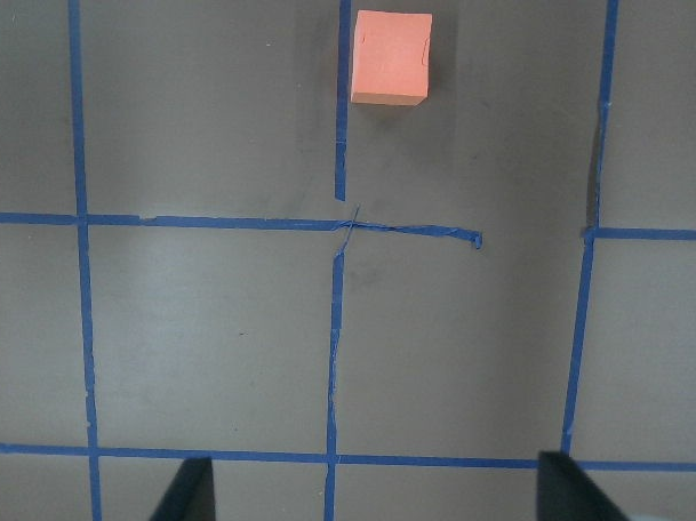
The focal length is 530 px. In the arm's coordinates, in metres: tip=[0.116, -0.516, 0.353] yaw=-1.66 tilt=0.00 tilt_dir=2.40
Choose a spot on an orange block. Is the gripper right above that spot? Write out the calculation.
Orange block: at (390, 40)
Going straight down, the gripper lands at: (348, 297)
Error right in the image ≈ 0.034 m
Error up in the image ≈ 0.213 m
Image right, in the arm's axes = (cos(yaw), sin(yaw)) = (cos(-1.66), sin(-1.66)) = (-0.089, -0.996)
Image up, in the arm's axes = (-sin(yaw), cos(yaw)) = (0.996, -0.089)
Move = error right · image right + error up · image up = 0.034 · (-0.089, -0.996) + 0.213 · (0.996, -0.089) = (0.209, -0.053) m
New position = tip + move = (0.116, -0.516) + (0.209, -0.053) = (0.325, -0.569) m
Length of the move = √(0.209² + (-0.053)²) = 0.216 m
Lined up (within 0.02 m)? 0.216 ≥ 0.02, so no
